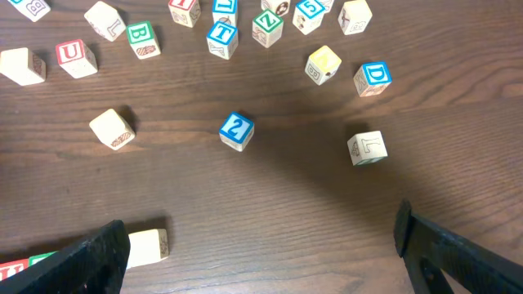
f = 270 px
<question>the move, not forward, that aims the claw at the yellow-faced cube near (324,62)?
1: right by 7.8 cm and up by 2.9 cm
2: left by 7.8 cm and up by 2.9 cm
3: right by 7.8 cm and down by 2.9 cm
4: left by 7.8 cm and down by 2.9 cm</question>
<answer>1</answer>
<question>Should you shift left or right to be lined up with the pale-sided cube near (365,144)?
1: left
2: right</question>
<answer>2</answer>
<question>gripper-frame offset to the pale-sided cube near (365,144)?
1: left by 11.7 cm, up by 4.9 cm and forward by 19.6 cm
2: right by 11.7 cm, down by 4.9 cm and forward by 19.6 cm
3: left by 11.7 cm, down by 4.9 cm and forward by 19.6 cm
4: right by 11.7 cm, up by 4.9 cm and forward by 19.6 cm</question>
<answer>2</answer>
